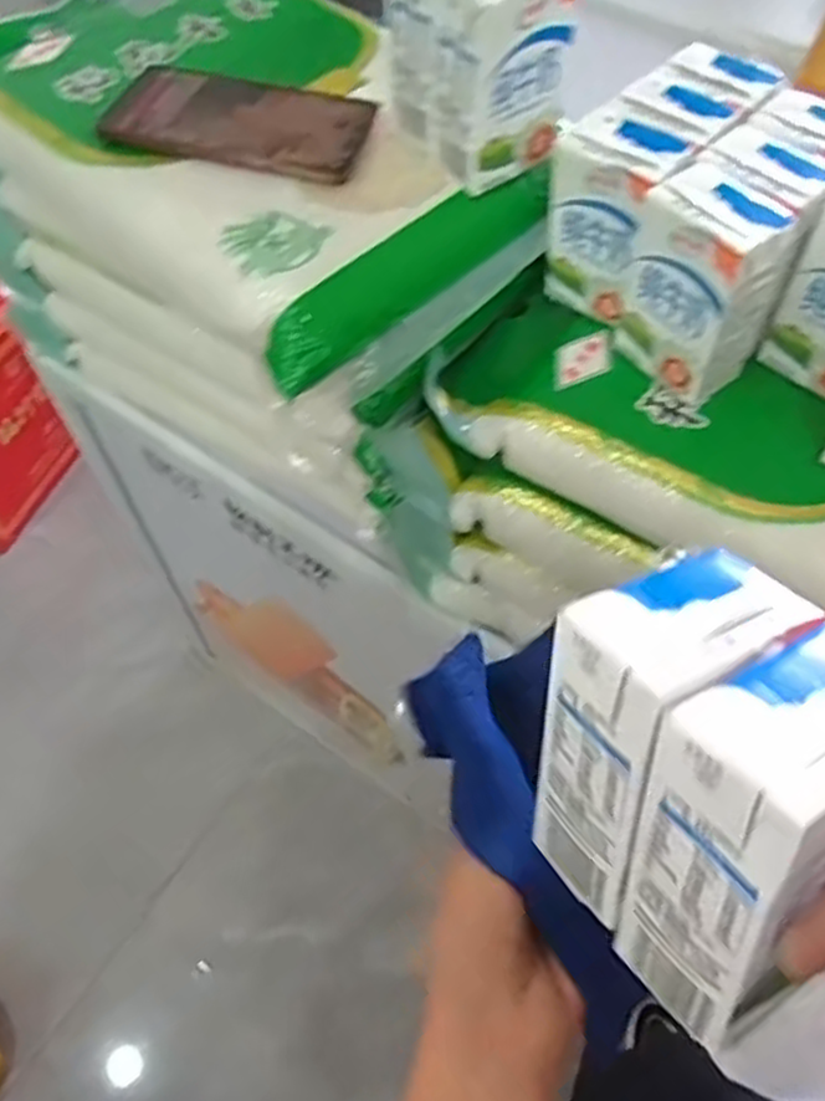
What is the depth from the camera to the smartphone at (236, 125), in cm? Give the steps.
Opposite edges: (113, 103), (363, 147)
Physical span across the line of sight ≈ 15.8 cm
Apparent span = sqrt((363 - 113)^2 + (147 - 103)^2) = 254 px
Focal length ≈ 850 px
Distance = focal length * physical span / apparent span = 850 * 15.8 / 254 = 52.9 cm
